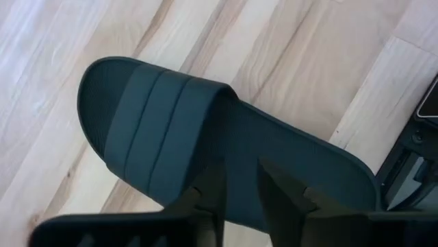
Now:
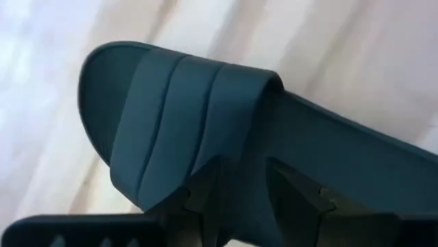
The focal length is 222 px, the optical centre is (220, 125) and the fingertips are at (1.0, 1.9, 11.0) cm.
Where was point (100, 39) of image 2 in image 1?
[94, 53]
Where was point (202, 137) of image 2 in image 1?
[166, 133]
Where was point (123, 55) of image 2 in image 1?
[118, 68]
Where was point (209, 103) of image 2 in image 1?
[176, 106]
